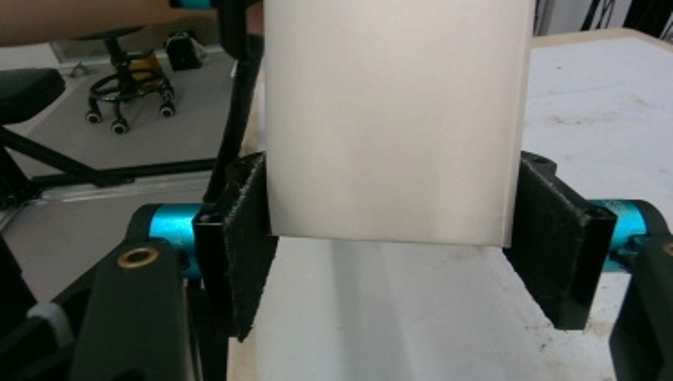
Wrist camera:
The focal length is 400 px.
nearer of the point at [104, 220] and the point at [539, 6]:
the point at [104, 220]
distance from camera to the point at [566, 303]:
0.07 m
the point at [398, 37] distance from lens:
0.07 m
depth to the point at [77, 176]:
1.48 m
